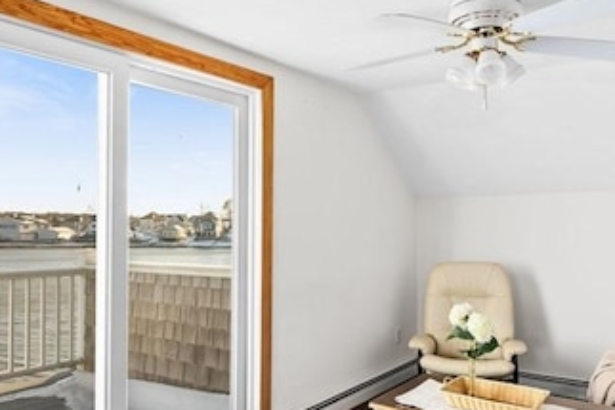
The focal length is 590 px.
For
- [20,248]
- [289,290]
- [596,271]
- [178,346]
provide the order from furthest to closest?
[596,271], [289,290], [178,346], [20,248]

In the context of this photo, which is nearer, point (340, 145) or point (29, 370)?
point (29, 370)

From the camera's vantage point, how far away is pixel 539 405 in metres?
2.89

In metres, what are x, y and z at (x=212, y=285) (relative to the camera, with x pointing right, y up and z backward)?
(-0.53, -0.45, -3.30)

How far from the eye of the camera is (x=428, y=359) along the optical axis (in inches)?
163

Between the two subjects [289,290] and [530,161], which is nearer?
[289,290]

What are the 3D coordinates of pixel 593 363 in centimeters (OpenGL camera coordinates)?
(212, -118, -446)

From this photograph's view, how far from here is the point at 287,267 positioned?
365cm

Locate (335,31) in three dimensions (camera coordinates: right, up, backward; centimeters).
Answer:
(14, 89, -304)

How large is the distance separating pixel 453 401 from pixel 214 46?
2.22m

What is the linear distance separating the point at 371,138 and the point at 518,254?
1516 millimetres

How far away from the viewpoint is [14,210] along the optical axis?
2.35 meters

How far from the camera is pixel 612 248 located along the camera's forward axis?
4433 mm

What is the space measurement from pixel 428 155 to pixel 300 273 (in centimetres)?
166

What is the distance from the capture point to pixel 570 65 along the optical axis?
3686mm

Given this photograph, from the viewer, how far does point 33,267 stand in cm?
241

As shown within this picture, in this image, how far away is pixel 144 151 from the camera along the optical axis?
289cm

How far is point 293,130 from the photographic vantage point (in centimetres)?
375

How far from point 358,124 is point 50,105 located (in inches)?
96.1

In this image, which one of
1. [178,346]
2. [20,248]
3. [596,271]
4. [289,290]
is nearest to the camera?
[20,248]

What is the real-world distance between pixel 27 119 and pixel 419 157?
10.5 feet

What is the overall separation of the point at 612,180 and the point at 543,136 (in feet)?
2.09

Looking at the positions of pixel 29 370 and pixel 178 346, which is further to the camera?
pixel 178 346
